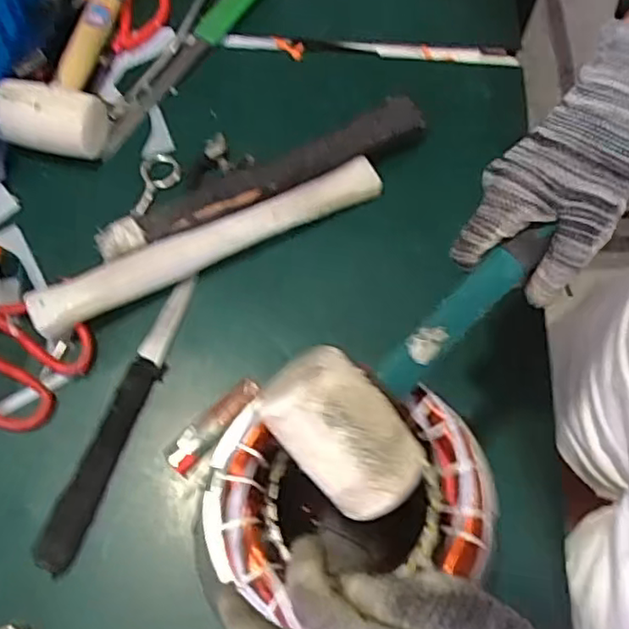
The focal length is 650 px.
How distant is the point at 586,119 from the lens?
0.316 metres

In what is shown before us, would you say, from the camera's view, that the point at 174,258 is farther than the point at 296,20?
No

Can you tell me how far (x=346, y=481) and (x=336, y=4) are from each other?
1.880 ft

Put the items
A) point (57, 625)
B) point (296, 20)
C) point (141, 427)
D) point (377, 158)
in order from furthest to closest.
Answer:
point (296, 20) → point (377, 158) → point (141, 427) → point (57, 625)

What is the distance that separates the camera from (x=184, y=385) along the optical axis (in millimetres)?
506

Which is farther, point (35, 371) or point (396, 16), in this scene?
point (396, 16)

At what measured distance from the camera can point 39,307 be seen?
0.485 meters

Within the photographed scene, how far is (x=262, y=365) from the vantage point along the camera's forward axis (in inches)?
20.52

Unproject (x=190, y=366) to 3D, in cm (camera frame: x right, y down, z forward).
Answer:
(-9.7, 4.1, 51.0)

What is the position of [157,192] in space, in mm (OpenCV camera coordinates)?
(-136, -105, 563)

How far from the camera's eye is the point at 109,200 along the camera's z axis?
0.558 m

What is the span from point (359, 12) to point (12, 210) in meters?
0.414

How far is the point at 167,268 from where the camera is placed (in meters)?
0.511

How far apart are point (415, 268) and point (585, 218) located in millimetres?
235

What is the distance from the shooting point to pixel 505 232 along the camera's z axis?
1.089 ft

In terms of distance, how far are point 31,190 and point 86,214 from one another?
5.4 cm

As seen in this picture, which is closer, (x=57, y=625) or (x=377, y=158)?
(x=57, y=625)

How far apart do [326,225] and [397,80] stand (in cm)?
16.5

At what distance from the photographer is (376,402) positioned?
11.35 inches

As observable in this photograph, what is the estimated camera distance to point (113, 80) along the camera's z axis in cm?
60.7

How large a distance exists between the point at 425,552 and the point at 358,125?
35.8cm

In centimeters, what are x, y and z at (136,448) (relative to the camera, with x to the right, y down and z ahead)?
(-13.3, 9.9, 48.8)

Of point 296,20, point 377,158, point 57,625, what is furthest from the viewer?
point 296,20
